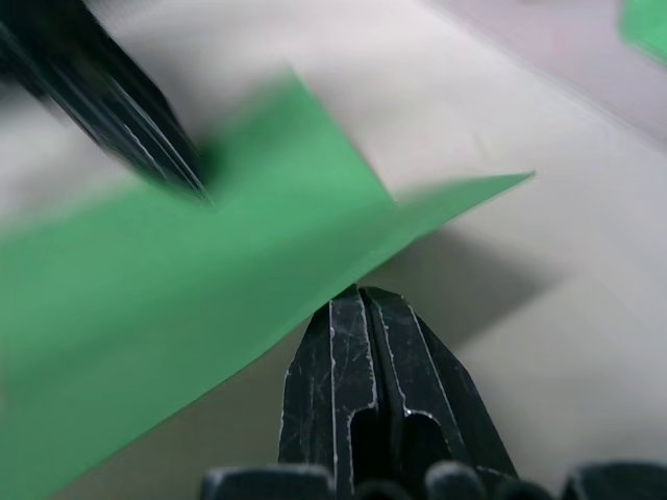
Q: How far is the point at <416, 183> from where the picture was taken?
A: 16.1 cm
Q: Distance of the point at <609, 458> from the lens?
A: 10.3 cm
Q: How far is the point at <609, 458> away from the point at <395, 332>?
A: 7.8 cm
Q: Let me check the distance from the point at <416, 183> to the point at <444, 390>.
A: 11.1 cm
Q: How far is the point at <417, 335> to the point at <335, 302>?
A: 1.6 cm
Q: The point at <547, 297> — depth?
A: 13.0 cm
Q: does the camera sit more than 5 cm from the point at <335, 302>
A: yep
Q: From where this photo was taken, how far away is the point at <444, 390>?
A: 6.3 cm
